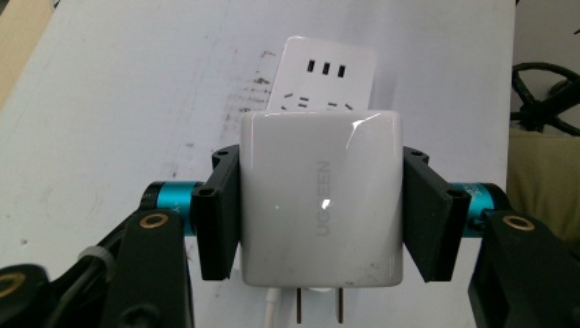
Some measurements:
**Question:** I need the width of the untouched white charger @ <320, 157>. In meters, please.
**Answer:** Roughly 0.048 meters.

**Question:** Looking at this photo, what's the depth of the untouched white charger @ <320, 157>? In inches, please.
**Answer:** Looks like 3.5 inches.

